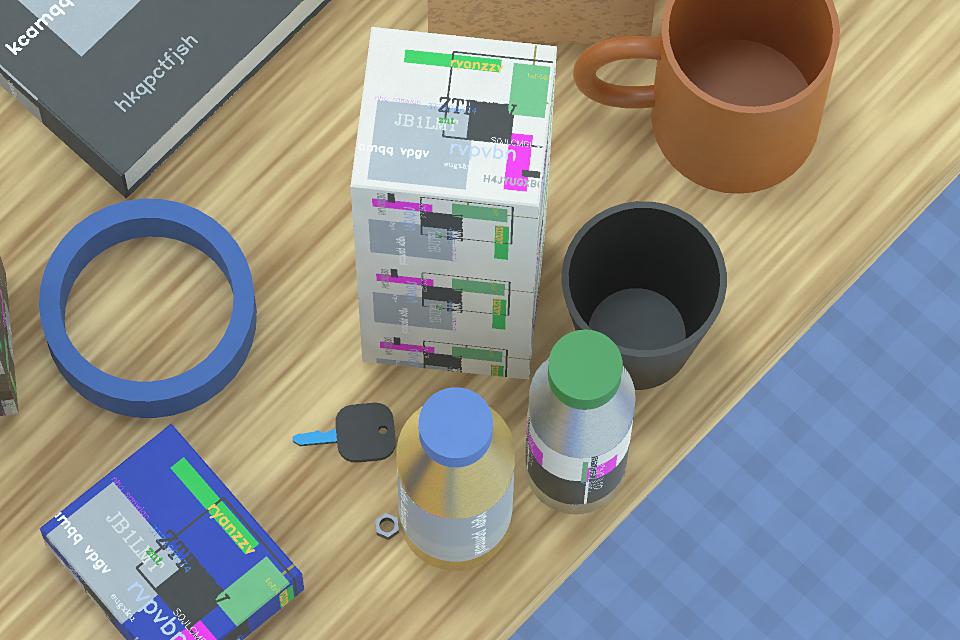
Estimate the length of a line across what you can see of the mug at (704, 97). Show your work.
Actual size ≈ 11.1 cm
Edge pixels: (586, 97), (826, 97)
Size in the image = 826 - 586 = 240 px
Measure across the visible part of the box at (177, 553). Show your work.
Actual size ≈ 7.4 cm
Edge pixels: (106, 614), (238, 502)
Size in the image = √((238 - 106)² + (614 - 502)²) = 173 px
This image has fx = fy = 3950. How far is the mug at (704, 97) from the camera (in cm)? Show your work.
Distance = focal length × actual size / size in the image = 3950 × 11.1 / 240 = 182.7 cm
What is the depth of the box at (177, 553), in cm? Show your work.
Distance = focal length × actual size / size in the image = 3950 × 7.4 / 173 = 169.0 cm
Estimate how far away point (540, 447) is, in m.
1.652
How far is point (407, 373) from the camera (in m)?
1.740
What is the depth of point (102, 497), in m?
1.691
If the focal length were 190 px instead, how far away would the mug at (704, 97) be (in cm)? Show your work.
Distance = focal length × actual size / size in the image = 190 × 11.1 / 240 = 8.8 cm
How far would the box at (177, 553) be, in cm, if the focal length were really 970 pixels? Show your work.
Distance = focal length × actual size / size in the image = 970 × 7.4 / 173 = 41.5 cm
